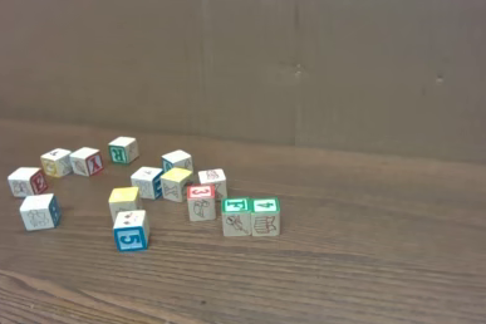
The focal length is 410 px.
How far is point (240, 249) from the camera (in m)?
0.42
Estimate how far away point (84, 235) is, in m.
0.45
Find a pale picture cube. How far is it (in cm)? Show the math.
Pixel: (131, 230)
Opposite edges: (129, 211), (133, 250)
Apparent size = √((133 − 129)² + (250 − 211)²) = 39 px
Physical size ≈ 4.0 cm
Distance from the camera = focal length × physical size ÷ apparent size = 410 × 4.0 ÷ 39 = 42.1 cm
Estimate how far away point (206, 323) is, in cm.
33.4
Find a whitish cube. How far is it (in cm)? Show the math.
Pixel: (145, 180)
Opposite edges: (145, 197), (147, 167)
Apparent size = √((147 − 145)² + (197 − 167)²) = 30 px
Physical size ≈ 3.8 cm
Distance from the camera = focal length × physical size ÷ apparent size = 410 × 3.8 ÷ 30 = 51.9 cm
